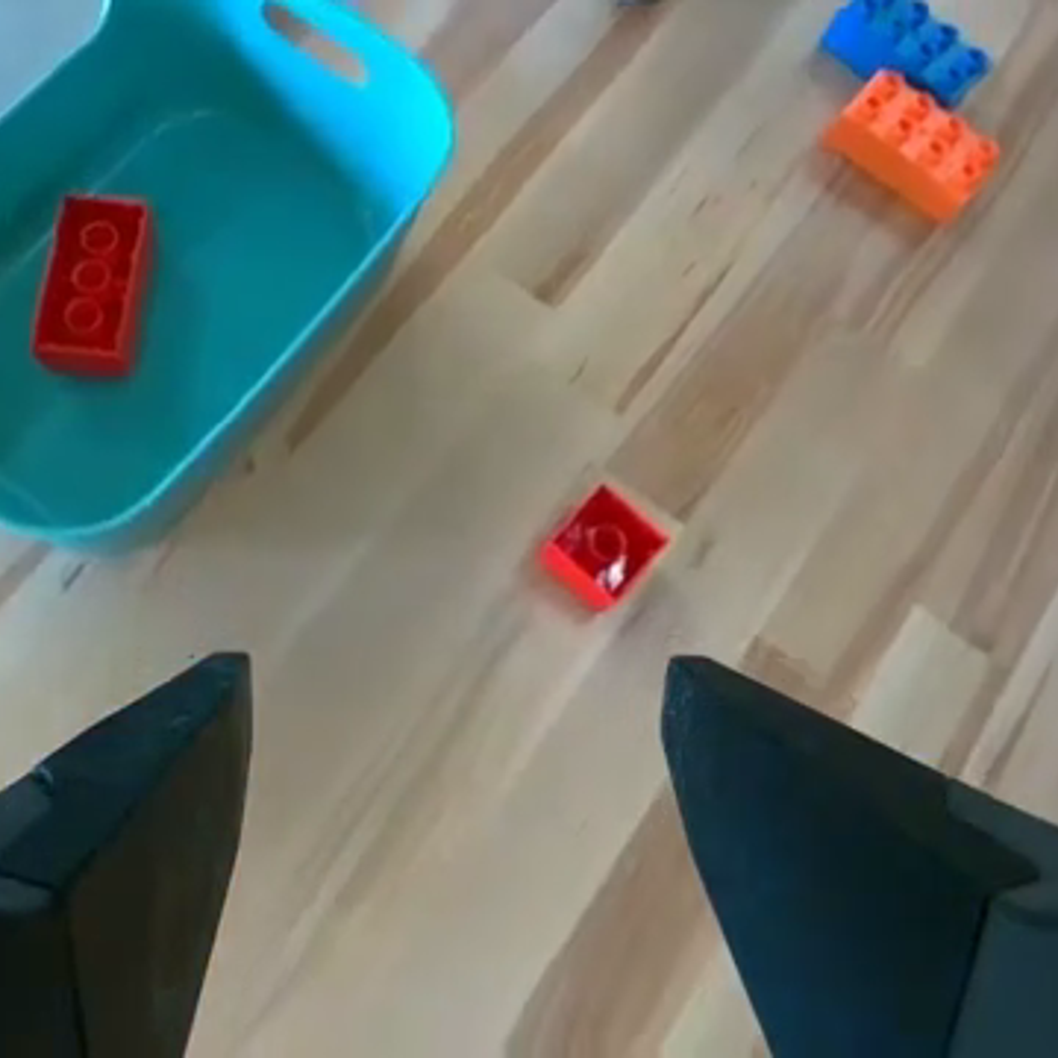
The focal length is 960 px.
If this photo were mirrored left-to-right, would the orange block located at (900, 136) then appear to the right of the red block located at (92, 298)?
No

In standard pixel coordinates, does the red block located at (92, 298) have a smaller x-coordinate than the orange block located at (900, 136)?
Yes

